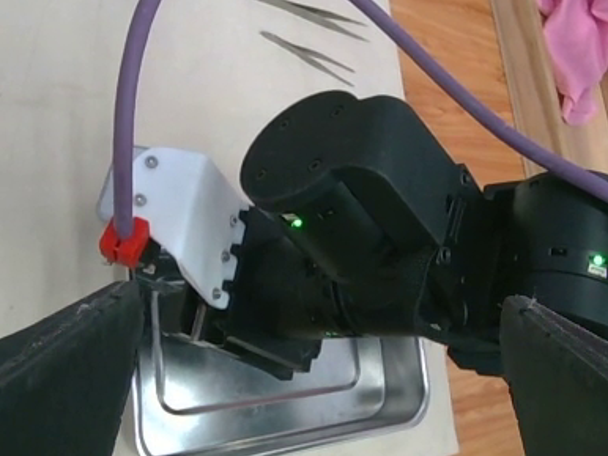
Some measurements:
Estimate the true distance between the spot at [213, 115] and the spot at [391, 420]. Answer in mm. Measured point to point, the spot at [213, 115] and the spot at [391, 420] are 274 mm apart.
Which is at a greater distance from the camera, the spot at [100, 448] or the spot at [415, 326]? For the spot at [100, 448] versus the spot at [415, 326], the deeper object is the spot at [415, 326].
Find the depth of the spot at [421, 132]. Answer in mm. The spot at [421, 132] sits 229 mm from the camera.
